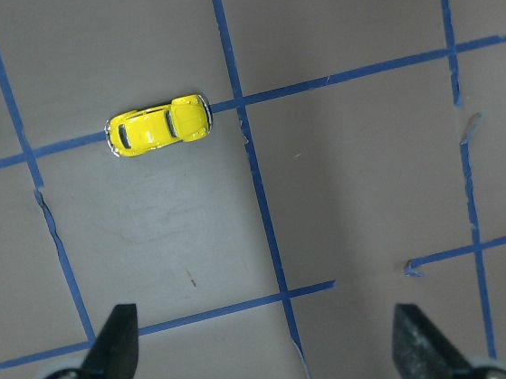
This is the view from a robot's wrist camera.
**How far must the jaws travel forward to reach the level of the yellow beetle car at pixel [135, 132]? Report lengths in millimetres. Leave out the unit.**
277

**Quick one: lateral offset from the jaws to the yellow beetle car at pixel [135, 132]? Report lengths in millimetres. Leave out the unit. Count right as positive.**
-111

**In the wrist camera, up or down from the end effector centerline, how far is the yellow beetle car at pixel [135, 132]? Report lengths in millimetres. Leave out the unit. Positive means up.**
58

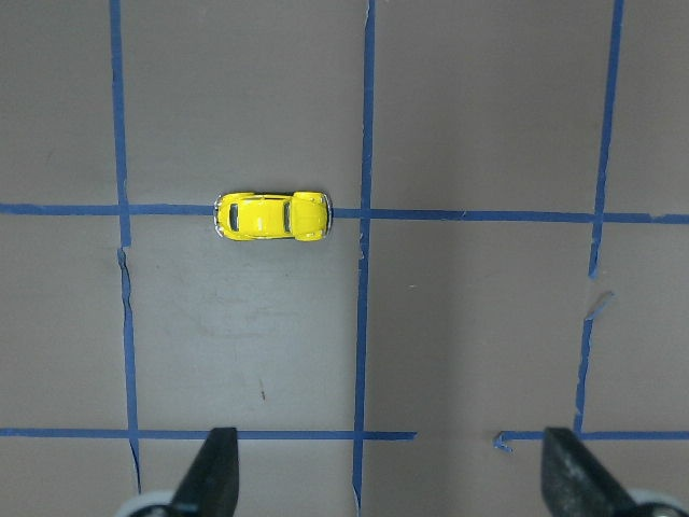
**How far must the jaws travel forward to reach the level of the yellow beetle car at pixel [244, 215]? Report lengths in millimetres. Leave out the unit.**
314

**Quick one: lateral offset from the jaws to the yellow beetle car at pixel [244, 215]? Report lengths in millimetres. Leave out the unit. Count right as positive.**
-111

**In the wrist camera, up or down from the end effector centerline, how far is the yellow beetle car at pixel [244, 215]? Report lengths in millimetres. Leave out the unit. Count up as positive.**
64

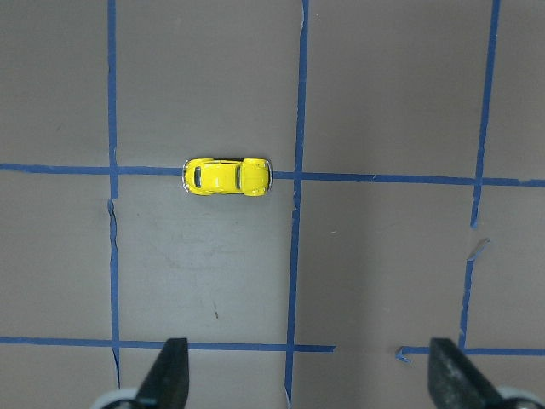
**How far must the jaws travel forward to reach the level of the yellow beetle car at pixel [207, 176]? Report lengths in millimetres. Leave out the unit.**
329

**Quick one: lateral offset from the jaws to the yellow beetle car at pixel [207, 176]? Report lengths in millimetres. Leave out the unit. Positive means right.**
-97

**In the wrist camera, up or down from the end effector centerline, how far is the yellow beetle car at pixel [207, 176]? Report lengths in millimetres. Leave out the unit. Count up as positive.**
56

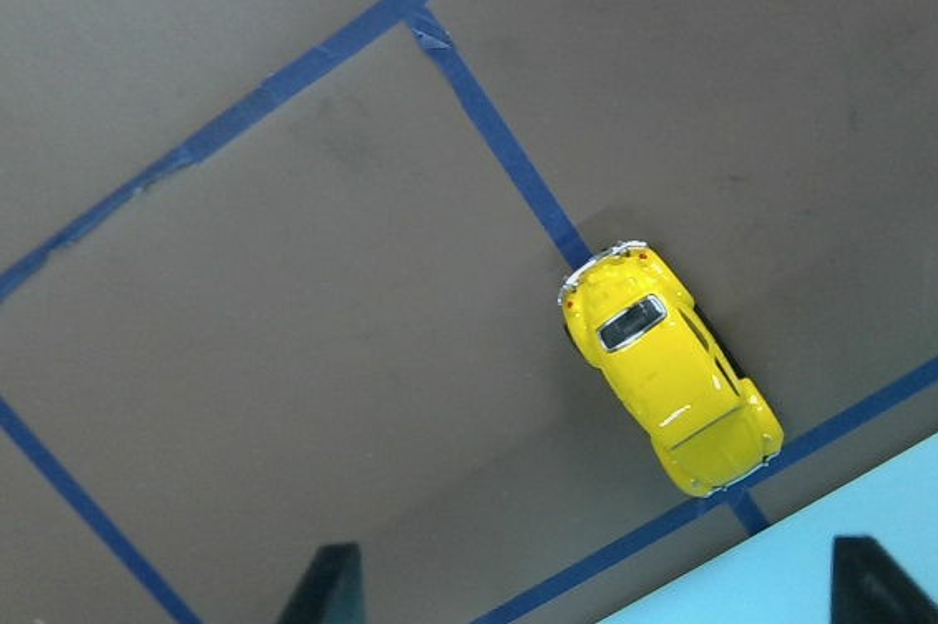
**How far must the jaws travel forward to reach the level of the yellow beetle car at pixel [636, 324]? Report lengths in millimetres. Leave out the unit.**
120

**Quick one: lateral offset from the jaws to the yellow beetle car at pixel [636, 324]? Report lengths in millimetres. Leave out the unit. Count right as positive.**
24

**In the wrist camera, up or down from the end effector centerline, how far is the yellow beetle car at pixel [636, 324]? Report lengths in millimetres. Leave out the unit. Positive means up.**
28

